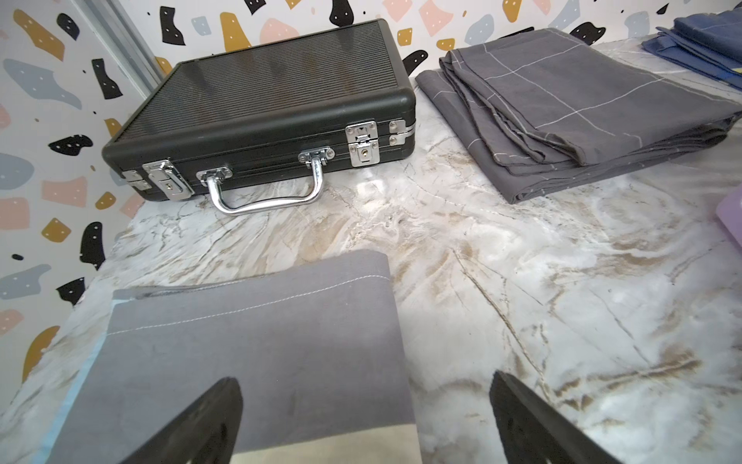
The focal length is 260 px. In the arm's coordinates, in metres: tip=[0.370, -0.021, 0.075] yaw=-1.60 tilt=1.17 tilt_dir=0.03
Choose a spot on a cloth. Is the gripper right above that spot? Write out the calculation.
Cloth: at (300, 331)
Going straight down, the gripper lands at: (381, 411)
Error right in the picture ~ -0.054 m
Error up in the picture ~ 0.044 m
Picture right, in the arm's axes = (cos(yaw), sin(yaw)) = (cos(-1.60), sin(-1.60)) = (-0.029, -1.000)
Picture up, in the arm's axes = (-sin(yaw), cos(yaw)) = (1.000, -0.029)
Move = error right * picture right + error up * picture up = -0.054 * (-0.029, -1.000) + 0.044 * (1.000, -0.029) = (0.046, 0.053) m
New position = tip + move = (0.370, -0.021) + (0.046, 0.053) = (0.416, 0.032) m
Distance to move = sqrt(0.046**2 + 0.053**2) = 0.070 m
Lined up (within 0.02 m)? 0.070 >= 0.02, so no
